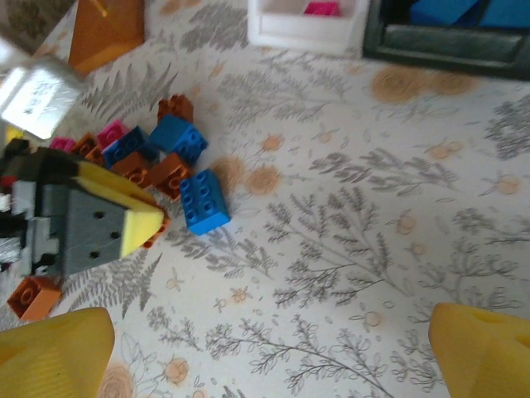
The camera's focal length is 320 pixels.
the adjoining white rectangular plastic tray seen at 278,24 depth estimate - 30.0 cm
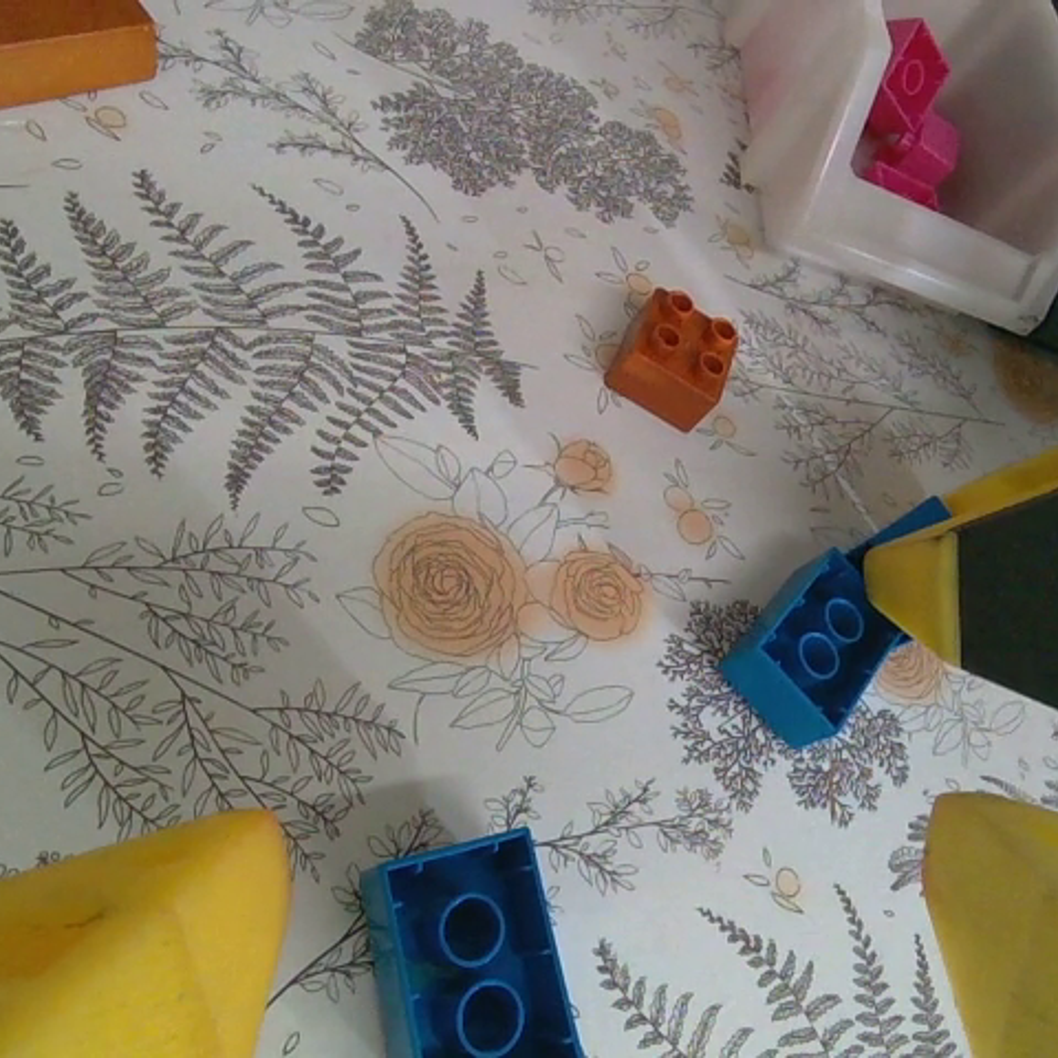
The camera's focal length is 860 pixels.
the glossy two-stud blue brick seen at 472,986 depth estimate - 16.1 cm
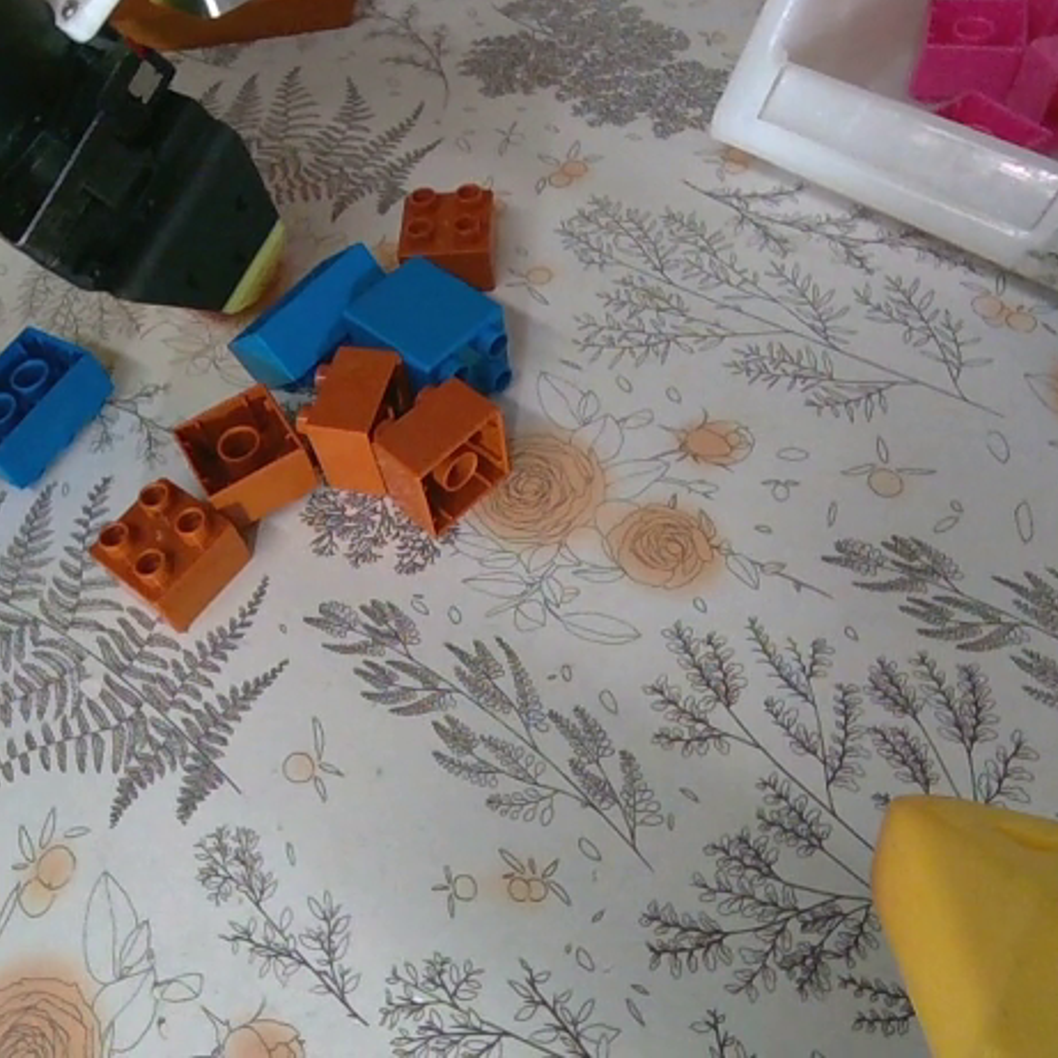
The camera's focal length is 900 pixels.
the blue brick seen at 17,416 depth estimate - 29.1 cm
